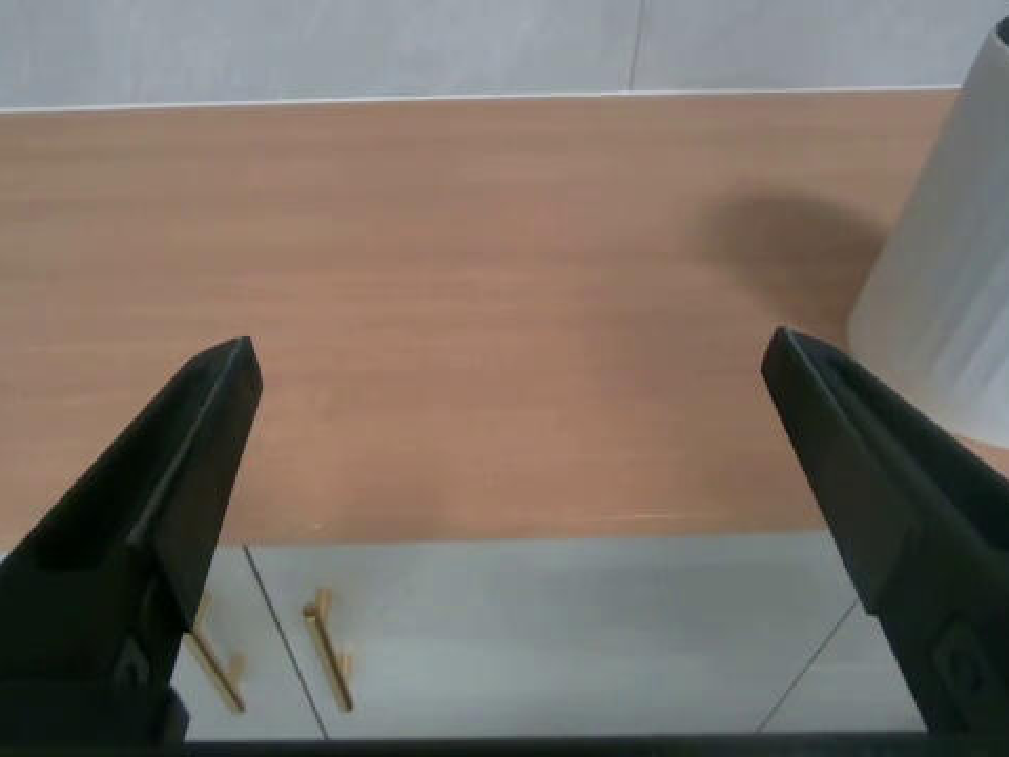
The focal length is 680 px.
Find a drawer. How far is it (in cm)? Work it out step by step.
Position in the image: (608, 638)
Edges: (289, 645), (829, 630)
Size in pixels = √((829 - 289)² + (645 - 630)²) = 540 px
Real size ≈ 37.2 cm
Depth = focal length · real size / size in pixels = 680 · 37.2 / 540 = 46.8 cm
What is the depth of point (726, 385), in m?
0.423
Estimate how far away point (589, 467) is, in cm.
37.7
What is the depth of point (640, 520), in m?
0.352
